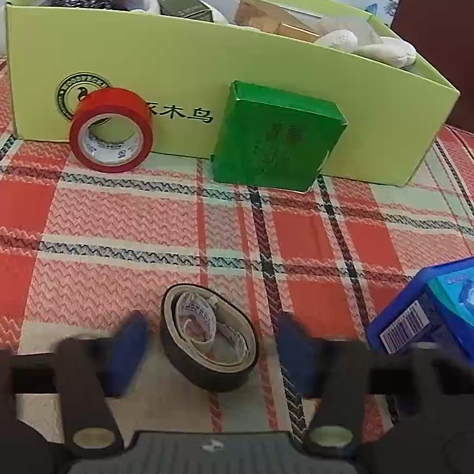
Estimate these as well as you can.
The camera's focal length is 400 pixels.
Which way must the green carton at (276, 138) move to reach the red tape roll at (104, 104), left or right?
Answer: left
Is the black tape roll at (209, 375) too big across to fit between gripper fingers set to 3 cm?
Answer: yes
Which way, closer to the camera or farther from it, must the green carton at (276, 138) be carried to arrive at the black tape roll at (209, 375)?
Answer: closer
